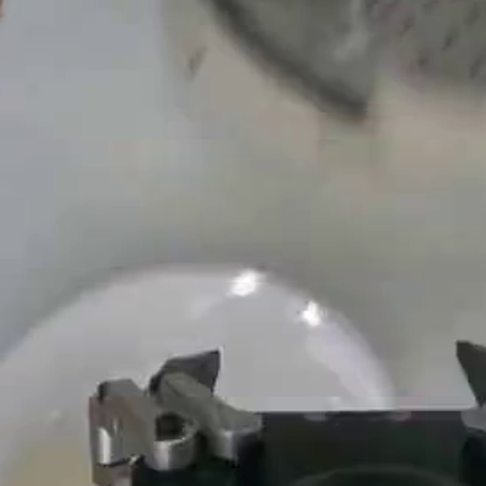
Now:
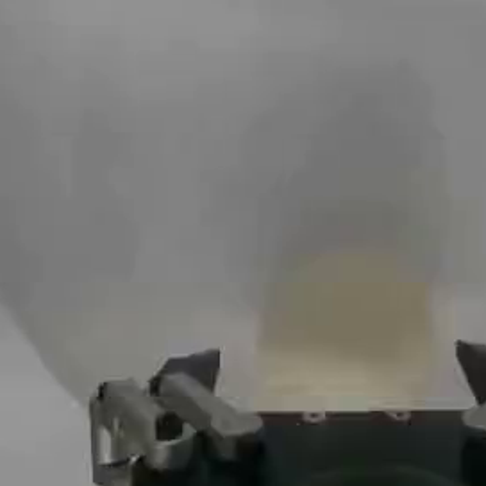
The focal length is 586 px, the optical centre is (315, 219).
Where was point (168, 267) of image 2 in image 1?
out of view
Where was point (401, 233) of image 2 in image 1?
out of view
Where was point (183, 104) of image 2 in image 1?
[82, 482]
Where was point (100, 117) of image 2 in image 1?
out of view
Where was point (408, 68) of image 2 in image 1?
hidden
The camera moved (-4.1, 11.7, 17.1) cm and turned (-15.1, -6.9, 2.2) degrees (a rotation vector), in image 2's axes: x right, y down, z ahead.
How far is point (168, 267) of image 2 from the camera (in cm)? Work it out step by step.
In image 1: out of view, so can't triangulate
Depth ≈ 25.1 cm
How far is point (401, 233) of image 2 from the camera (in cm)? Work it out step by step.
In image 1: out of view, so can't triangulate
Depth ≈ 26.8 cm
